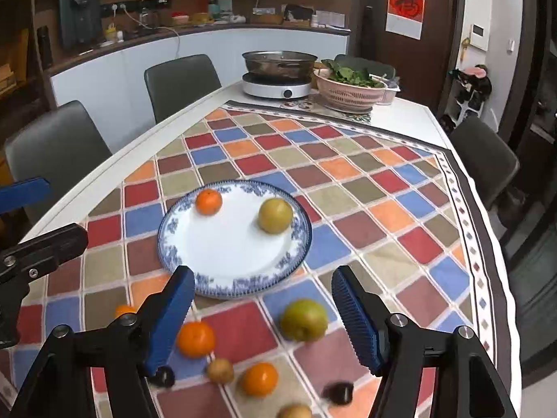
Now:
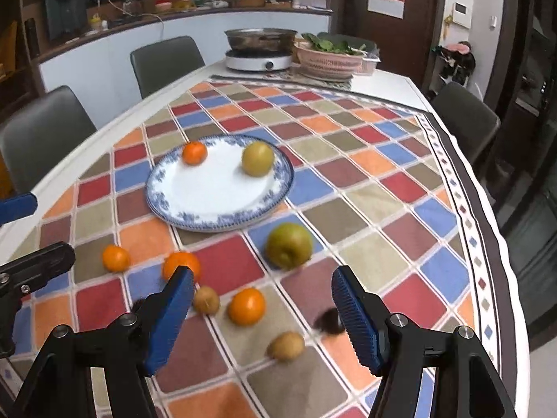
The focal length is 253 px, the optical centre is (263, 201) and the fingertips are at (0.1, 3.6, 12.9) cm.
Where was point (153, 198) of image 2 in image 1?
[165, 252]
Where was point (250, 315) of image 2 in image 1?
[262, 386]
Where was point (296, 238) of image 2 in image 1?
[312, 317]
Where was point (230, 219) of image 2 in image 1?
[245, 285]
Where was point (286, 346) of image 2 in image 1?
[295, 414]
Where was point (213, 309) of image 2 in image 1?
[227, 379]
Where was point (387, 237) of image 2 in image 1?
[400, 304]
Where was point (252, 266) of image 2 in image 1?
[266, 335]
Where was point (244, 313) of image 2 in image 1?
[256, 384]
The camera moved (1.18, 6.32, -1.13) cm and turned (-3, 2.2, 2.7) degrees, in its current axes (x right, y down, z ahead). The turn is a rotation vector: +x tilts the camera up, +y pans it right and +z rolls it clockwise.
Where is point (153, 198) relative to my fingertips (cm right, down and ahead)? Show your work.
Same point in image 1: (165, 252)
Lens distortion: too large to triangulate
Estimated depth ≈ 32.5 cm
Right of the camera ≈ -15.1 cm
Down from the camera ≈ -0.5 cm
From the fingertips = (right, down, depth) − fingertips = (-15.1, -0.5, 32.5) − (0.1, 3.6, 12.9) = (-15.2, -4.1, 19.6) cm
Between the fingers? no
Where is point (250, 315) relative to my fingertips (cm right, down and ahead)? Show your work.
Same point in image 1: (262, 386)
Lens distortion: too large to triangulate
Estimated depth ≈ 20.3 cm
Right of the camera ≈ -1.1 cm
Down from the camera ≈ 9.9 cm
From the fingertips = (right, down, depth) − fingertips = (-1.1, 9.9, 20.3) − (0.1, 3.6, 12.9) = (-1.2, 6.3, 7.4) cm
Between the fingers? no
